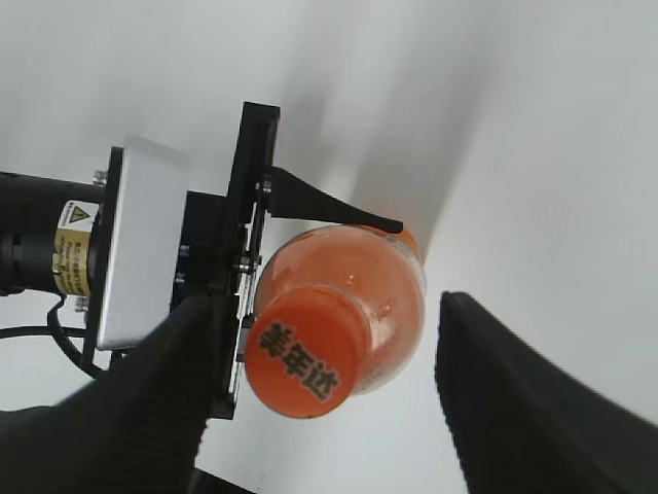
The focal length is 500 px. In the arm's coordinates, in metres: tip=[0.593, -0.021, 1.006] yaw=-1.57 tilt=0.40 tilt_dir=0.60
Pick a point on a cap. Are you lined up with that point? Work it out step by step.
Cap: pixel (307, 353)
Where the gripper would land: (326, 334)
Error right in the image: about -0.003 m
Error up in the image: about -0.004 m
Image right, in the arm's axes = (cos(yaw), sin(yaw)) = (cos(-1.57), sin(-1.57)) = (0.001, -1.000)
Image up, in the arm's axes = (-sin(yaw), cos(yaw)) = (1.000, 0.001)
Move = error right * image right + error up * image up = -0.003 * (0.001, -1.000) + (-0.004) * (1.000, 0.001) = (-0.004, 0.003) m
Goal = tip + move = (0.593, -0.021) + (-0.004, 0.003) = (0.589, -0.018) m
Length of the move = sqrt((-0.004)^2 + 0.003^2) = 0.005 m
Lined up (within 0.02 m)? 0.005 < 0.02, so yes
